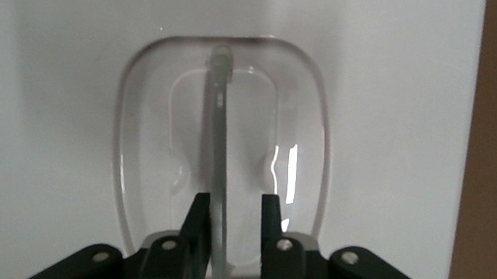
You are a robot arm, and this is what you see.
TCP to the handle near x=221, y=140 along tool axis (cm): 0.6
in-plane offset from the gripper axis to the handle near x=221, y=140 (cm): 0.7 to the left and 3.8 up
